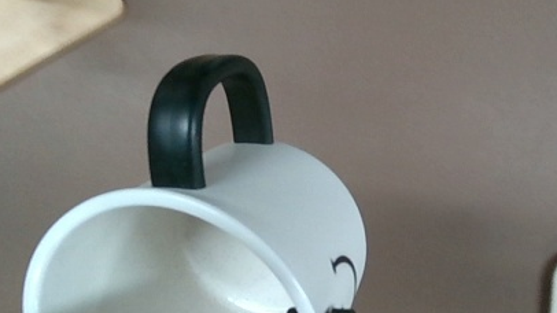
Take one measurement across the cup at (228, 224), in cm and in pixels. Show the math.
Actual span ~ 9.8 cm
Edges: (36, 249), (356, 209)
Span in the image = sqrt((356 - 36)**2 + (249 - 209)**2) = 322 px
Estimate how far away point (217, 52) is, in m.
0.531
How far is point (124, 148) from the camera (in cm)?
52.3
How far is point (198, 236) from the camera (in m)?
0.215
